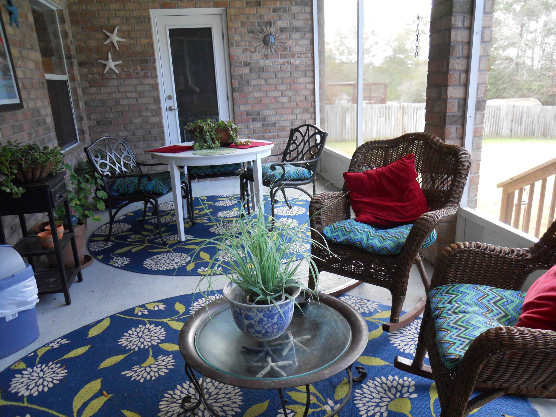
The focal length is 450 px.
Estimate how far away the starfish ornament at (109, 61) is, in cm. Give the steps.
Endpoints: (101, 59), (118, 73)
Real size ≈ 27.1 cm
Size in pixels = √((118 − 101)² + (73 − 59)²) = 22 px
Depth = focal length × real size ÷ size in pixels = 450 × 27.1 ÷ 22 = 554.3 cm
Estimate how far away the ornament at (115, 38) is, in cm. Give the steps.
Endpoints: (116, 26), (116, 49)
Real size ≈ 28.7 cm
Size in pixels = 49 − 26 = 23 px
Depth = focal length × real size ÷ size in pixels = 450 × 28.7 ÷ 23 = 561.5 cm
